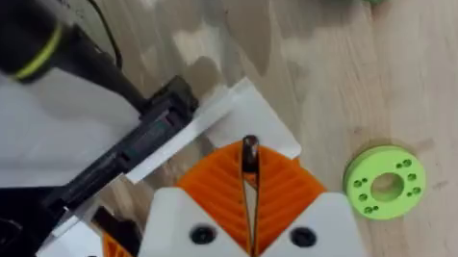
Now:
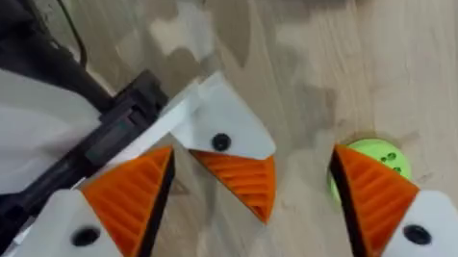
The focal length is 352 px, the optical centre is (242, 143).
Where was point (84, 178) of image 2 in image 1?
[121, 174]
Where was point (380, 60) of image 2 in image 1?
[395, 68]
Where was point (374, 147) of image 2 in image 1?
[389, 154]
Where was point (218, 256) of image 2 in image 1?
out of view
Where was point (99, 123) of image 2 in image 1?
[139, 123]
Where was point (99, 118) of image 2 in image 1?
[139, 118]
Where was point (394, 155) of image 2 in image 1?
[409, 162]
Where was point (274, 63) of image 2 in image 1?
[293, 71]
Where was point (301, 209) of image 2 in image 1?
hidden
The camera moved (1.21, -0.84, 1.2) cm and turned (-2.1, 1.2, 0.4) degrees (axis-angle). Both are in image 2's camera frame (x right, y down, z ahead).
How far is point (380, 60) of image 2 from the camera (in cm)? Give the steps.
In image 1: (395, 68)
Lens distortion: small
With the camera's turn undone = (395, 68) rotated by (2.1, -1.2, -0.4) degrees = (387, 54)
Parallax in x = 387 - 380 = 7 px, too small to triangulate
Depth by eye ≈ 35.6 cm
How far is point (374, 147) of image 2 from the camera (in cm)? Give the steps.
In image 1: (389, 154)
Lens distortion: small
With the camera's turn undone = (389, 154) rotated by (2.1, -1.2, -0.4) degrees = (380, 140)
Parallax in y = 140 - 147 = -7 px, too small to triangulate
Depth by eye ≈ 37.3 cm
